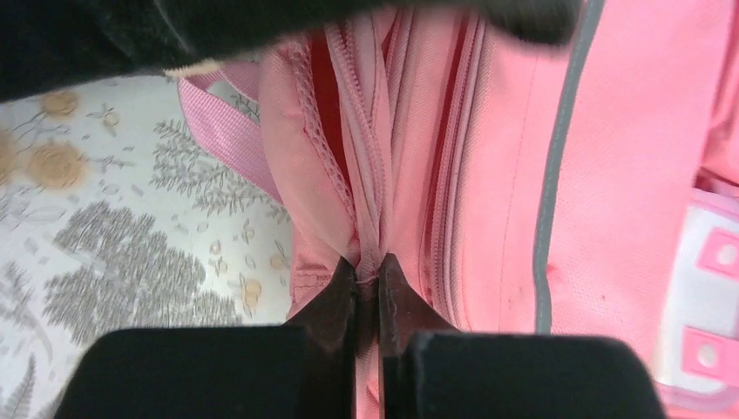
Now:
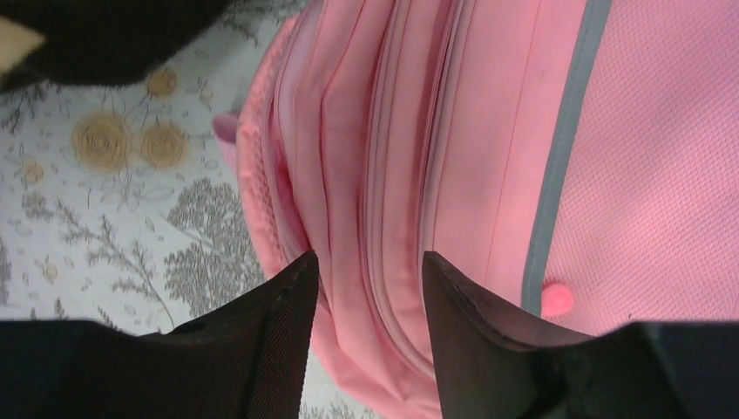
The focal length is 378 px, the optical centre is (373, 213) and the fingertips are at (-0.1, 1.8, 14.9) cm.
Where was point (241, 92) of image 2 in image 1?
[151, 123]
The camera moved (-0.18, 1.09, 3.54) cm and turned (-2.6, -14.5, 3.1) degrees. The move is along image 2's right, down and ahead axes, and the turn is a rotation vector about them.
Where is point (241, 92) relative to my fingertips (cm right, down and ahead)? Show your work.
Match in image 1: (151, 123)
Lens distortion: small
With the camera's turn undone = (151, 123) rotated by (2.6, 14.5, -3.1) degrees = (259, 124)
Disparity in y = 124 - 92 = 32 px
Pixels from centre = 124 - 213 = -89 px
Depth = (focal length · move down - pixels from centre · move ahead) / disparity = (378 · 1.09 - (-89) · 3.54) / 32 = (412.02 - (-315.06)) / 32 = 727.08 / 32 = 22.7 cm
Right of the camera = (x - centre x) · depth / focal length = (241 - 373) · 22.7 / 378 = -7.9 cm
Down from the camera = (y - centre y) · depth / focal length = (92 - 213) · 22.7 / 378 = -7.3 cm
Offset = (right, down, depth) - fingertips = (-7.9, -7.3, 22.7) - (-0.1, 1.8, 14.9) = (-7.8, -9.1, 7.8) cm
Would the fingertips close on that exact spot? no
